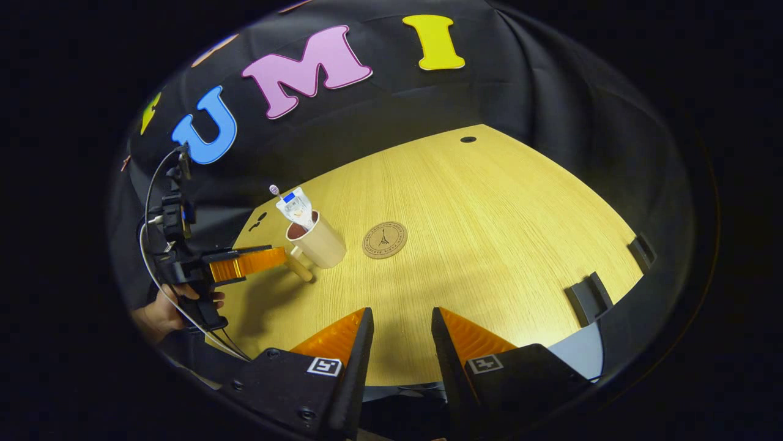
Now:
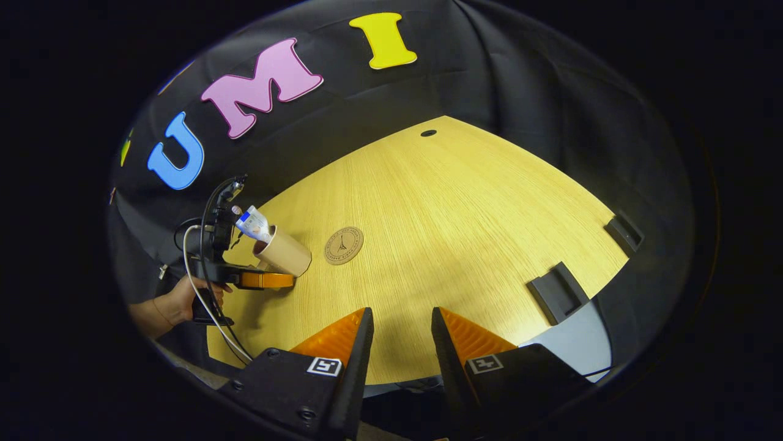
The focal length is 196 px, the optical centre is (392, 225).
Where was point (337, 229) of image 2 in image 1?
[377, 223]
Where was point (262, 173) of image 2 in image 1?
[294, 158]
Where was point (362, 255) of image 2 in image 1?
[406, 251]
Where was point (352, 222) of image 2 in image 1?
[394, 217]
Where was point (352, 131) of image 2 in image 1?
[393, 128]
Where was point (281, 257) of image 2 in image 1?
[318, 245]
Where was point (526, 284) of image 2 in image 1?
[564, 289]
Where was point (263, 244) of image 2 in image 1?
[302, 229]
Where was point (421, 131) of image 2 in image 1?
[461, 137]
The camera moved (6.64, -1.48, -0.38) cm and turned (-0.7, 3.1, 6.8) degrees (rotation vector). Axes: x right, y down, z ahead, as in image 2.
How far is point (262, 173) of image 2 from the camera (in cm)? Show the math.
Match in image 1: (294, 158)
Lens distortion: too large to triangulate
Depth by eye ≈ 61.1 cm
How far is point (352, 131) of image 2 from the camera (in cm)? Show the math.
Match in image 1: (393, 128)
Lens distortion: too large to triangulate
Depth by eye ≈ 61.4 cm
